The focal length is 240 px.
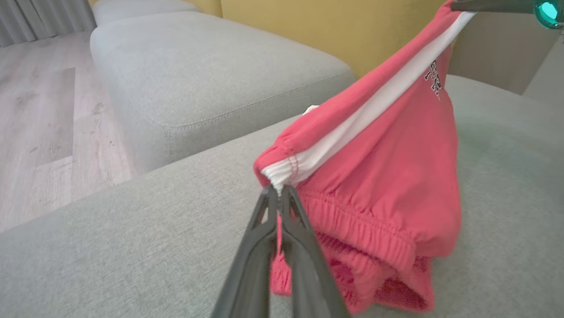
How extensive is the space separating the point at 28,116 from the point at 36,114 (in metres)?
0.038

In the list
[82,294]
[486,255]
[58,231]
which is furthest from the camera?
[58,231]

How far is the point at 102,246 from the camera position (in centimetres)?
19.2

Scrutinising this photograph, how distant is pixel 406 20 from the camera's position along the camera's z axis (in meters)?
0.575

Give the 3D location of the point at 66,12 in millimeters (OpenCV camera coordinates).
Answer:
(-2233, -1528, 2398)

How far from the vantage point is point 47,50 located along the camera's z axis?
199.5 centimetres

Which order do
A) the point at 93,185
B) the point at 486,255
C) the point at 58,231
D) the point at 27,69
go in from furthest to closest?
the point at 27,69 → the point at 93,185 → the point at 58,231 → the point at 486,255

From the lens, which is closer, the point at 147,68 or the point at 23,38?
the point at 147,68

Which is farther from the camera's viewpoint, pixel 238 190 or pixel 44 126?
pixel 44 126

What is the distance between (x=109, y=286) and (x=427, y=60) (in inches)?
11.68

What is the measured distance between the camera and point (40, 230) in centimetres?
21.2

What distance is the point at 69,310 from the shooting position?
150 millimetres

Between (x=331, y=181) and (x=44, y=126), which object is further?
(x=44, y=126)

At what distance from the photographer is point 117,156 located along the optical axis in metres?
0.882

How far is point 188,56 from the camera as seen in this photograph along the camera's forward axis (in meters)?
0.608

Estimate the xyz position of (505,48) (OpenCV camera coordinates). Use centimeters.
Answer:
(61.5, -30.5, 64.8)

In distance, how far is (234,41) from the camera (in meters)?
0.713

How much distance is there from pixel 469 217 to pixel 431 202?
0.302 feet

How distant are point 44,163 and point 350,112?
3.859 ft

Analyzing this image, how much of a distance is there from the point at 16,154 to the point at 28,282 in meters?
1.130

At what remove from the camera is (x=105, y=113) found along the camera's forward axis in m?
1.129

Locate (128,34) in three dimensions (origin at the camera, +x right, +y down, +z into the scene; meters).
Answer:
(-0.536, -0.436, 0.831)

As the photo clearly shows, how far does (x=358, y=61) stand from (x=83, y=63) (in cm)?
198.0
